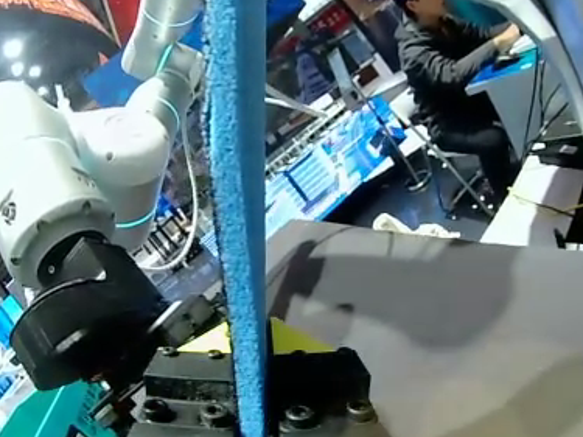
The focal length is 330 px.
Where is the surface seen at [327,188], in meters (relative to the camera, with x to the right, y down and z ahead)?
(0.268, -0.220, 2.453)

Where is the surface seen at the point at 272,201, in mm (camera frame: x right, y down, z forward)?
(-134, -123, 2361)

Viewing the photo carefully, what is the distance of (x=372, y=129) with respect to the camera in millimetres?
2487

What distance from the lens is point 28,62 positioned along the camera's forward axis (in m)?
3.40

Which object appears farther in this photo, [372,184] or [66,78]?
[66,78]

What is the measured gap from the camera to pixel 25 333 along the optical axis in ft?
0.35

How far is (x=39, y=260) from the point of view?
16.4 centimetres

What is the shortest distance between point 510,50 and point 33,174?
1218 mm

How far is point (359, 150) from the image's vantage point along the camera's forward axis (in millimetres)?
2494

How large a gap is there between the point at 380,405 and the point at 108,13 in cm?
571.1

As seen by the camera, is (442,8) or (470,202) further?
(470,202)

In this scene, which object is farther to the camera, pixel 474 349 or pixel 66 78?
pixel 66 78

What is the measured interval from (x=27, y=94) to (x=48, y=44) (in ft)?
17.50

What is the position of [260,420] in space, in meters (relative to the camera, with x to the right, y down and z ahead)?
(-0.006, 0.047, 0.066)

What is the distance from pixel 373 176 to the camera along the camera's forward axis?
2.52 m

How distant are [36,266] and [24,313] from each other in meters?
0.07

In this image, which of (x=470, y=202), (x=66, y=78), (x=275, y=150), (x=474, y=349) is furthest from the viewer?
(x=66, y=78)

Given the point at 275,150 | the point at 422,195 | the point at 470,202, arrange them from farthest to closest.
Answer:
1. the point at 275,150
2. the point at 422,195
3. the point at 470,202

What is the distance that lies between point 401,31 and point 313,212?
4.868 feet

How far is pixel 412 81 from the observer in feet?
4.03

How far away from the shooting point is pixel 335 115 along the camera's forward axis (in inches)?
99.12

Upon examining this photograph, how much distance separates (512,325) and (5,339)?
6148 mm

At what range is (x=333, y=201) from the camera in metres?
2.46
